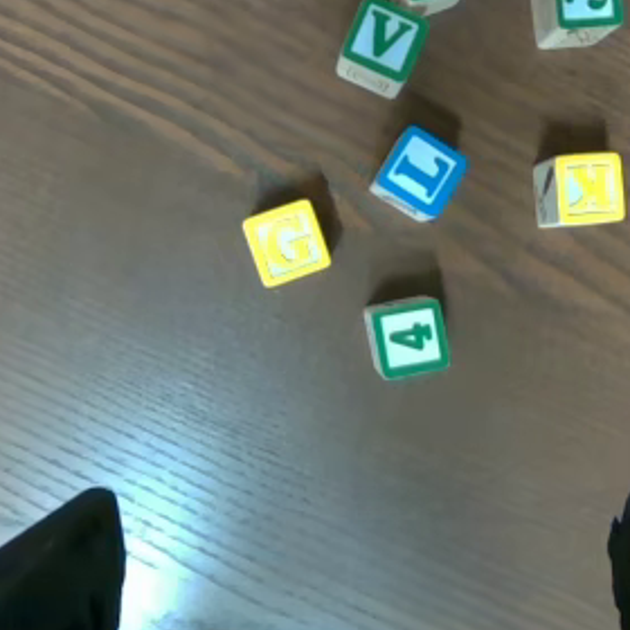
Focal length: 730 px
<question>After rotating the image 180 degrees, would the blue cube located at (419, 174) be shown higher than the green cube located at (406, 327)? Return JSON.</question>
<answer>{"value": "no"}</answer>
<question>Working leftmost-first in the camera view, which should be grasped before the other, the green cube located at (406, 327) or the yellow cube located at (284, 241)? Return JSON.</question>
<answer>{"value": "the yellow cube"}</answer>
<question>If you cropped rows off the top of the photo one at a time, which of the green cube located at (406, 327) or the blue cube located at (419, 174) would disappear first? Return JSON.</question>
<answer>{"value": "the blue cube"}</answer>
<question>If I poke the blue cube located at (419, 174) on its right side, will it slide toward the centre of the photo? Return JSON.</question>
<answer>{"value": "yes"}</answer>
